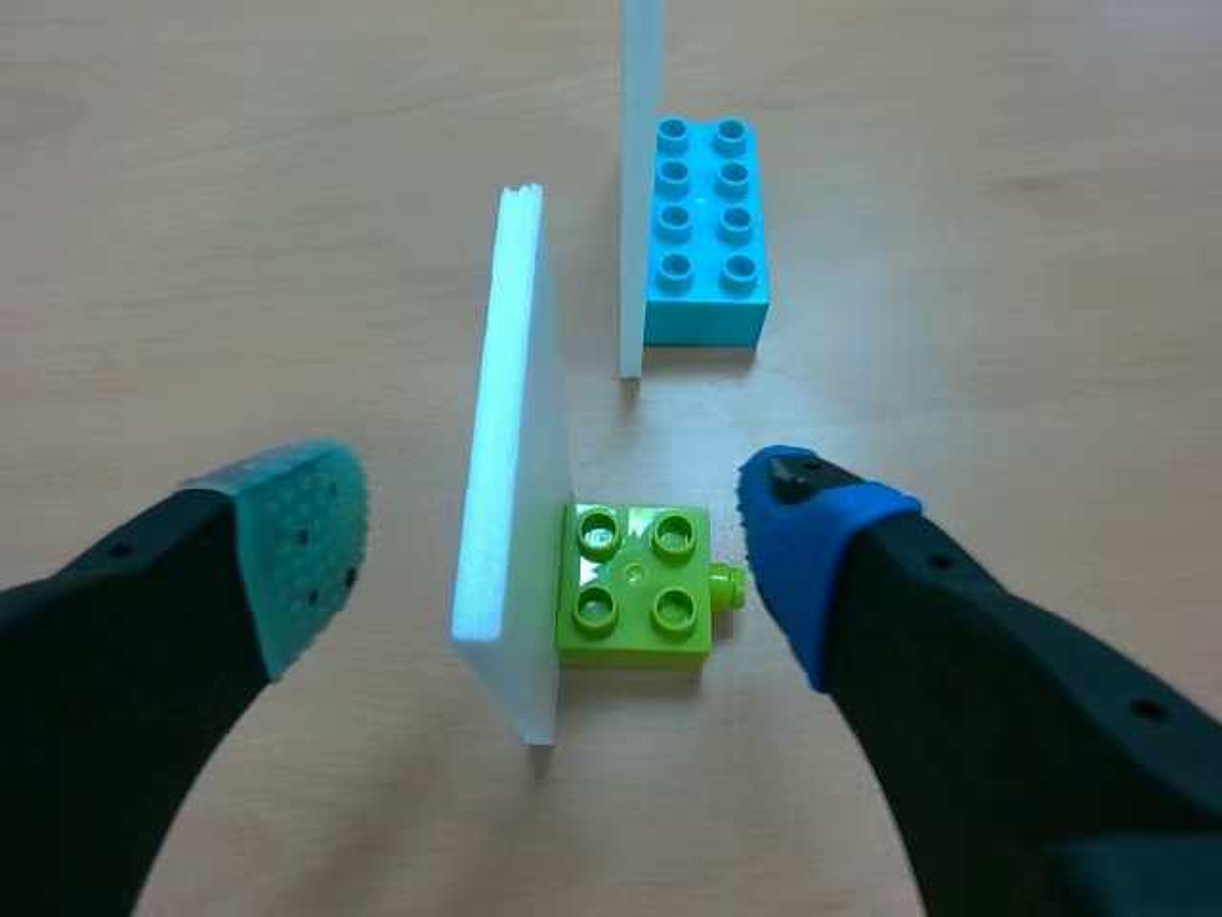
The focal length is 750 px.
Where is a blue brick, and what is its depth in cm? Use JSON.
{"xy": [707, 291], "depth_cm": 19.0}
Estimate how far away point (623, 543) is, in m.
0.165
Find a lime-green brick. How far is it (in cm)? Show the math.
Position in the image: (642, 591)
Edge pixels: (648, 665), (653, 507)
Apparent span = sqrt((653 - 648)**2 + (665 - 507)**2) = 158 px
Physical span ~ 3.5 cm
Distance = focal length * physical span / apparent span = 750 * 3.5 / 158 = 16.6 cm
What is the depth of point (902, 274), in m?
0.220
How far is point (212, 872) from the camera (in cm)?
15.7
